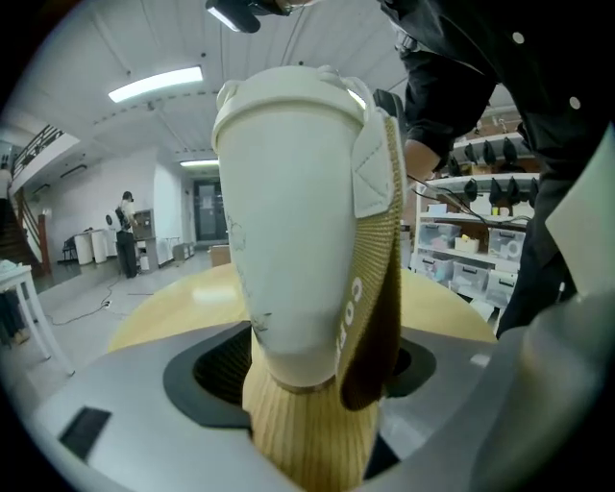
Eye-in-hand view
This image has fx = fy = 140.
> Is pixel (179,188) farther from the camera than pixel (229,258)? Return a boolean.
True
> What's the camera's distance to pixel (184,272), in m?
About 2.29 meters
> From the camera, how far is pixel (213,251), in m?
About 2.16 meters
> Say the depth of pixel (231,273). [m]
About 0.35 meters
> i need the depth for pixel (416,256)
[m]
About 1.83 meters
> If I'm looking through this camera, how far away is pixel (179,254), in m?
About 3.05 meters
